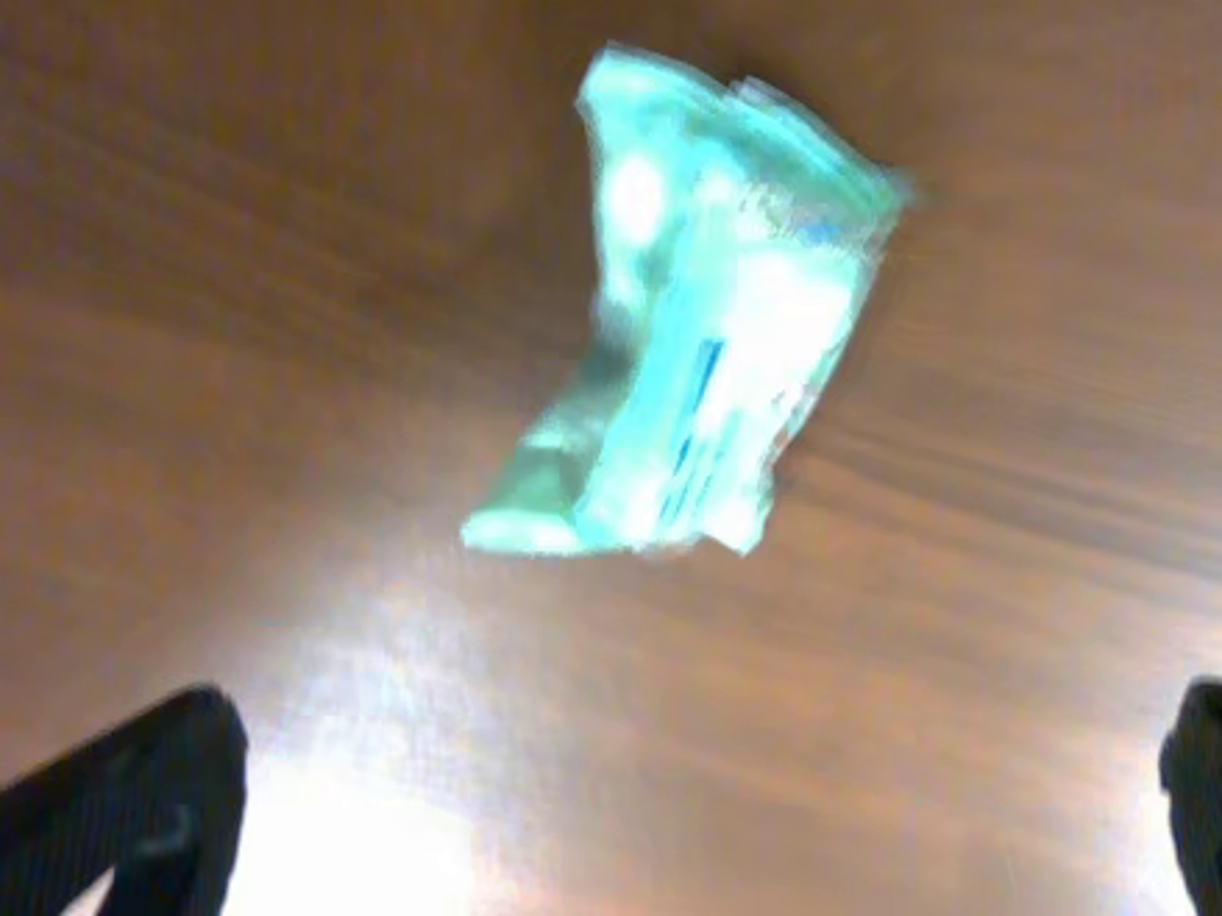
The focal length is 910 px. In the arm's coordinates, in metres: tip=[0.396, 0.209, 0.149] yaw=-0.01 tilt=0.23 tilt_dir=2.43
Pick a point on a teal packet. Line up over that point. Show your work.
Teal packet: pixel (694, 318)
Where the gripper would land: (841, 371)
Gap right in the image ≈ -0.029 m
Gap up in the image ≈ 0.022 m
Image right, in the arm's axes = (cos(yaw), sin(yaw)) = (cos(-0.01), sin(-0.01)) = (1.000, -0.010)
Image up, in the arm's axes = (-sin(yaw), cos(yaw)) = (0.010, 1.000)
Move = gap right · image right + gap up · image up = -0.029 · (1.000, -0.010) + 0.022 · (0.010, 1.000) = (-0.029, 0.022) m
Goal = tip + move = (0.396, 0.209) + (-0.029, 0.022) = (0.367, 0.231) m
Distance to move = √((-0.029)² + 0.022²) = 0.036 m
Lined up before the move (within 0.02 m)? 0.036 ≥ 0.02, so no
